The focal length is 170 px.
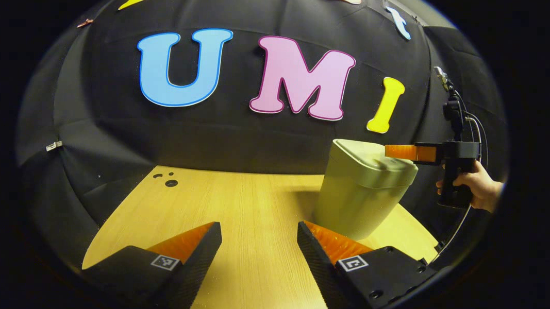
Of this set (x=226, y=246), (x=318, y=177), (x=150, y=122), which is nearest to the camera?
(x=226, y=246)

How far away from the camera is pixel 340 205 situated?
35.0 centimetres

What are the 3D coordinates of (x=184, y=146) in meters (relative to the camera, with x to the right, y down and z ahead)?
(-0.341, -0.036, 0.555)

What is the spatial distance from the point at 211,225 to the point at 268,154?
0.50m

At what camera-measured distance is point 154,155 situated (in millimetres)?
561

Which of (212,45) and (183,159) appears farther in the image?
(183,159)

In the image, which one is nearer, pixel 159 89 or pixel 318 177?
pixel 159 89

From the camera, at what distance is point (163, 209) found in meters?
0.41

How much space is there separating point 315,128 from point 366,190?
1.168 feet

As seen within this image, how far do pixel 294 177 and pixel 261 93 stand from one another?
428mm

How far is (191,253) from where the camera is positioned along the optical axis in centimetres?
8.3

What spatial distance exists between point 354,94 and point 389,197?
0.42m

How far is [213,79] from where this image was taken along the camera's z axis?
1.374 ft

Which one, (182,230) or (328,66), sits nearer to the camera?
(182,230)

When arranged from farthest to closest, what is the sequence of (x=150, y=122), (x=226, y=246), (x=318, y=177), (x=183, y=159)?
1. (x=318, y=177)
2. (x=183, y=159)
3. (x=150, y=122)
4. (x=226, y=246)

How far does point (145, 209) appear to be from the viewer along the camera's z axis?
376 millimetres

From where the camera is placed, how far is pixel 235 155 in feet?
2.01

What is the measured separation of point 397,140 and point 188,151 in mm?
957

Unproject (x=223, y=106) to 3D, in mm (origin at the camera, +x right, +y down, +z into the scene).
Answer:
(-160, -175, 487)

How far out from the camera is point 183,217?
0.40 m

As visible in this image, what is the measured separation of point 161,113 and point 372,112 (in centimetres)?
79.5

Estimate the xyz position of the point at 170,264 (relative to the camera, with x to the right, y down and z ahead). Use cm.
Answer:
(-5.5, 7.1, 5.8)

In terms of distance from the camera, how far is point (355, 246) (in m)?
0.09
